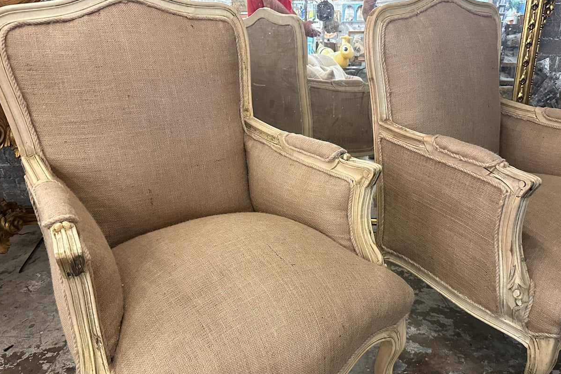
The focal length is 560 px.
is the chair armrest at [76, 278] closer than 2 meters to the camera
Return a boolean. true
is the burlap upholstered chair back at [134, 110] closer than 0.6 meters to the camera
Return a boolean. false
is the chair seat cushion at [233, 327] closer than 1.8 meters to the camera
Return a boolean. true
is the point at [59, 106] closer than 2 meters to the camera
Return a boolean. true
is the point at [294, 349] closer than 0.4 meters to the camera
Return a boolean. false
